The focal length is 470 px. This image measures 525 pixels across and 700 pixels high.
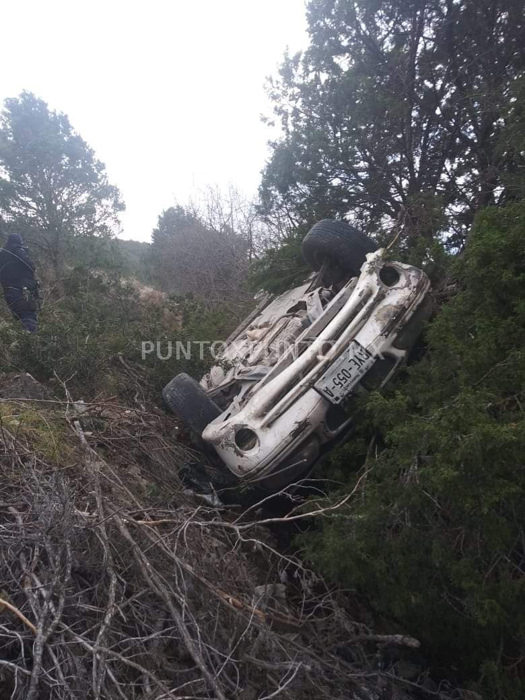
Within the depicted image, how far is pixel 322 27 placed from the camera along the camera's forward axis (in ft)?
23.5

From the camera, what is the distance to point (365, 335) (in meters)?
3.43

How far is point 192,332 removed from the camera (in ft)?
16.4

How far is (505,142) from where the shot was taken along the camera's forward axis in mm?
4465

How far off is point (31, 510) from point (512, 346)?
265 cm

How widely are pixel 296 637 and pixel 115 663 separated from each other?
831 millimetres

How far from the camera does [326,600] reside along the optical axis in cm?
240

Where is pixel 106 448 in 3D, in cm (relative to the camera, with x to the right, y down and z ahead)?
(-115, 73, 345)

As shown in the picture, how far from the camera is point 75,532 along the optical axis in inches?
87.2

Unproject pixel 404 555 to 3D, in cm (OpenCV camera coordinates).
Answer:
(70, 102, 231)

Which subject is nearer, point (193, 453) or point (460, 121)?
point (193, 453)

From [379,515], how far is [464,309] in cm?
145

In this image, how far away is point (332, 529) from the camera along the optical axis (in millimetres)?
2561

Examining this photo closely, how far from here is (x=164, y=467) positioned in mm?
3527

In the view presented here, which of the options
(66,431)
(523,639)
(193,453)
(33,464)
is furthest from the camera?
(193,453)

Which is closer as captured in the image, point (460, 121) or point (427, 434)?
point (427, 434)

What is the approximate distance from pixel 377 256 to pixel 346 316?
2.19ft

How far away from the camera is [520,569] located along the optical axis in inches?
85.3

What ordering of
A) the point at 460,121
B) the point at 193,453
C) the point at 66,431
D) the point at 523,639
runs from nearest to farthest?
the point at 523,639 → the point at 66,431 → the point at 193,453 → the point at 460,121

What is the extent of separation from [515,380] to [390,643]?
1.46m

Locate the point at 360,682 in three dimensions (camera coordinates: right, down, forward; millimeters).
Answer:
(433, 1470, 2068)

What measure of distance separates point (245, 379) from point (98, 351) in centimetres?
151

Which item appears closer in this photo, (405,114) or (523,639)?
(523,639)
